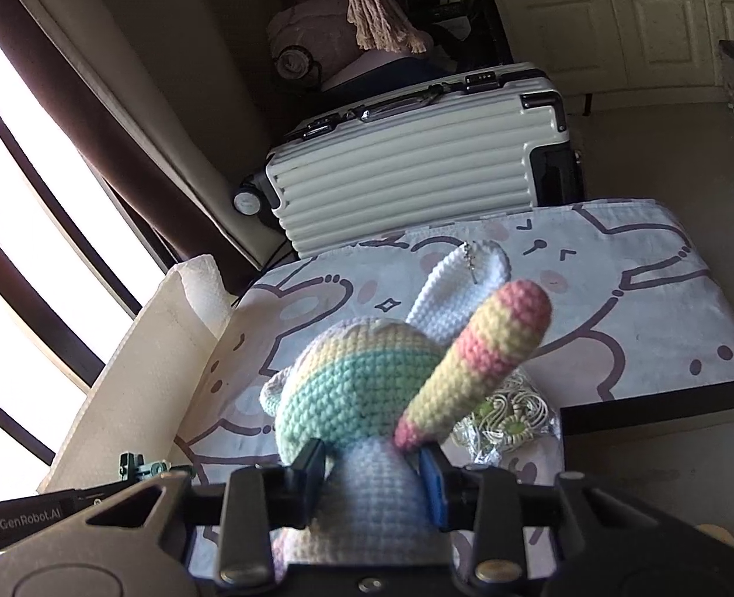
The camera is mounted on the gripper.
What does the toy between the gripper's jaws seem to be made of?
It seems to be made of crocheted yarn.
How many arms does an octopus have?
Eight arms
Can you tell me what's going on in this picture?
A gripper is holding a pastel crocheted stuffed toy over a table with a cartoon-patterned cover, with a ribbed suitcase standing behind it.
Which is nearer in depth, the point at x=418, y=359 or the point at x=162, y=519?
The point at x=162, y=519.
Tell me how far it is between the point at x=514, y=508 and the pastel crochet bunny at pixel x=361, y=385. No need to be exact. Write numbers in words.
Two inches.
